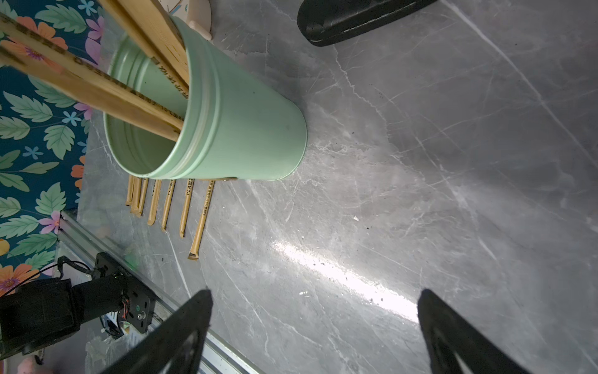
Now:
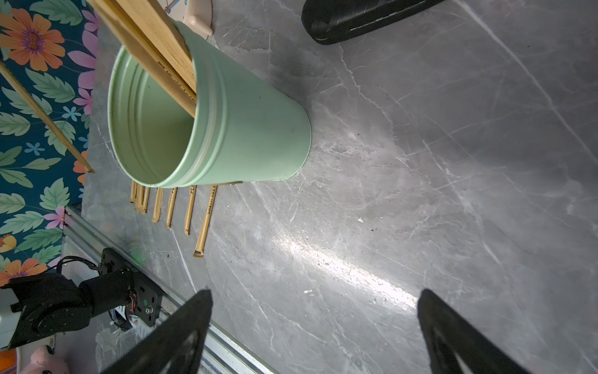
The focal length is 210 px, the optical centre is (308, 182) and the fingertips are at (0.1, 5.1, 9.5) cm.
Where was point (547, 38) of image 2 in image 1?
[534, 36]
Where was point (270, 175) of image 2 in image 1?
[266, 173]
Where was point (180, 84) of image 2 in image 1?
[175, 80]
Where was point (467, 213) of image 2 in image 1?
[461, 209]
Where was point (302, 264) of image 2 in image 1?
[297, 264]
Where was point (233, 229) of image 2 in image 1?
[228, 231]
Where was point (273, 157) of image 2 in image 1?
[269, 155]
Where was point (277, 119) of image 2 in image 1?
[272, 115]
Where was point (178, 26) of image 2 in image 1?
[175, 20]
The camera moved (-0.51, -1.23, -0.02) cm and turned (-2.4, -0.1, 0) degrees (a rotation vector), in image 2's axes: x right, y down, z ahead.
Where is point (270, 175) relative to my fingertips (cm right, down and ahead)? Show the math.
Match in image 1: (266, 173)
Lens distortion: small
Without the rotation = (266, 173) rotated by (2.4, 0.1, 0) degrees = (266, 164)
Parallax in y = 164 - 175 = -11 px
Pixels from centre = 164 - 182 = -18 px
Depth = (focal length · move down - pixels from centre · move ahead) / parallax = (210 · (-1.23) - (-18) · (-0.02)) / (-11) = (-258.3 - 0.36) / (-11) = -258.66 / (-11) = 23.5 cm
Right of the camera = (x - centre x) · depth / focal length = (270 - 308) · 23.5 / 210 = -4.3 cm
Down from the camera = (y - centre y) · depth / focal length = (175 - 182) · 23.5 / 210 = -0.8 cm
Offset = (right, down, depth) - fingertips = (-4.3, -0.8, 23.5) - (0.1, 5.1, 9.5) = (-4.4, -5.9, 14.0) cm
If I closed now, would that point be between the fingertips? no
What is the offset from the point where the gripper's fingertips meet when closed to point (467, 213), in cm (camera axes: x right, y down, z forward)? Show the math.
Match in image 1: (461, 209)
Lens distortion: small
Without the rotation = (461, 209) rotated by (2.4, 0.1, 0) degrees = (461, 200)
Parallax in y = 200 - 213 = -13 px
Pixels from centre = 200 - 182 = 18 px
Depth = (focal length · move down - pixels from centre · move ahead) / parallax = (210 · (-1.23) - 18 · (-0.02)) / (-13) = (-258.3 - (-0.36)) / (-13) = -257.94 / (-13) = 19.8 cm
Right of the camera ≈ 14.9 cm
Down from the camera ≈ 2.8 cm
Offset = (right, down, depth) - fingertips = (14.9, 2.8, 19.8) - (0.1, 5.1, 9.5) = (14.8, -2.3, 10.3) cm
If I closed now, would that point be between the fingertips? no
